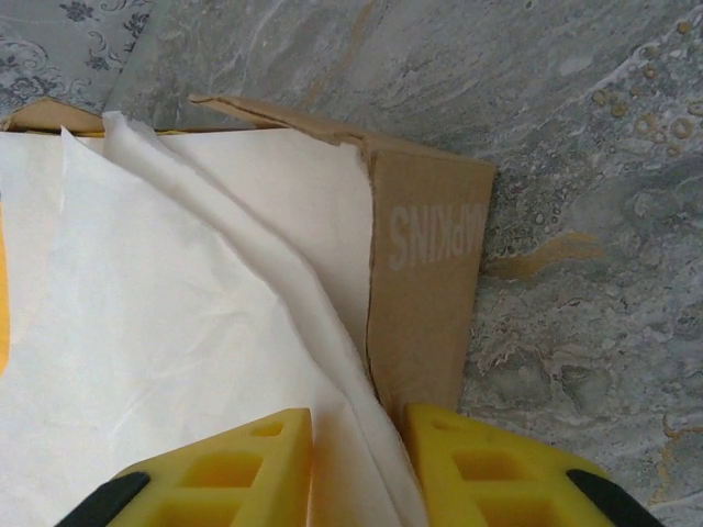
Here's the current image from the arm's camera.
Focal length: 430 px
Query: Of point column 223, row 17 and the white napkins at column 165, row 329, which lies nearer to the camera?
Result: white napkins at column 165, row 329
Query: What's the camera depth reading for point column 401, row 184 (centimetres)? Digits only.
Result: 8.3
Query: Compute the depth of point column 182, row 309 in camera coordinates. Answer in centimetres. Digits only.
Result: 14.0
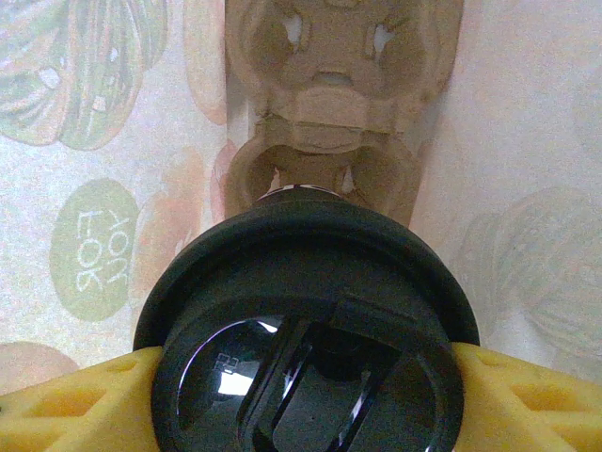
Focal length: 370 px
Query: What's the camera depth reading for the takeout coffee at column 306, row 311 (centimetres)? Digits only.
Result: 6.6
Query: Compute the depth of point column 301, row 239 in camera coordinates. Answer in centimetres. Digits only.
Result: 8.1
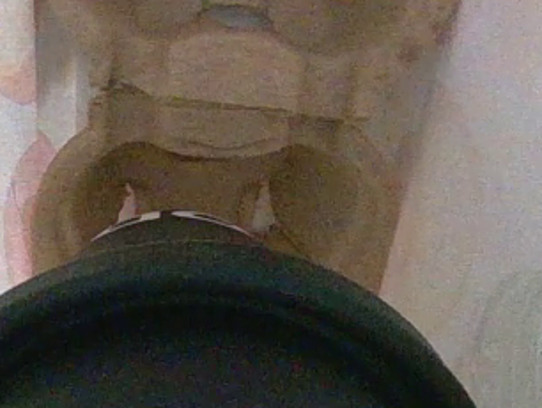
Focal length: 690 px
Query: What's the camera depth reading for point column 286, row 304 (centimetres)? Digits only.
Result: 8.1
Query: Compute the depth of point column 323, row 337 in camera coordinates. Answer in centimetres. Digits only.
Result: 8.3
